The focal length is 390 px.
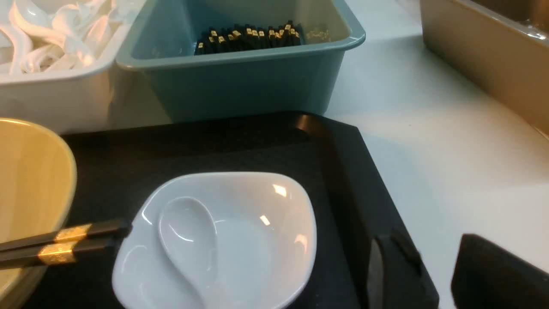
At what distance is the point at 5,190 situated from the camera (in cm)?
29.5

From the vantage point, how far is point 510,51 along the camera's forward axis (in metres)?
0.369

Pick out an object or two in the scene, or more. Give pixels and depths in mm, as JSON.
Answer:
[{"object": "tan bin", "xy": [484, 56], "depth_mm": 414}, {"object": "dish", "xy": [240, 223], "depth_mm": 289}]

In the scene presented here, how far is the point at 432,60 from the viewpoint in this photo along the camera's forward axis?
1.683ft

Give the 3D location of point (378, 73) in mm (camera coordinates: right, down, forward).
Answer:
(123, -112, 496)

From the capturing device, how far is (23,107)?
1.199ft

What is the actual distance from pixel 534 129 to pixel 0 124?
464mm

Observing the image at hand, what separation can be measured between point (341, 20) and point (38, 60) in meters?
0.311

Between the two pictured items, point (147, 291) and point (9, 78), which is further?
point (9, 78)

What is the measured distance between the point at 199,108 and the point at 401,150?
0.204 meters

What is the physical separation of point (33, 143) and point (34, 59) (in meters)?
0.168

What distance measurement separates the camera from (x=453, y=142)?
1.236ft

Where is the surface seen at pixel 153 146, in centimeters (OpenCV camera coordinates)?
(-12.7, -1.4, 38.5)

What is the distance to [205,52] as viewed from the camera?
54.6cm

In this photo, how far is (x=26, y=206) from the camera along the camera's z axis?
28.7cm

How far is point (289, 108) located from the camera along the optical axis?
0.409m

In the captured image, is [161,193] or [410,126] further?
[410,126]
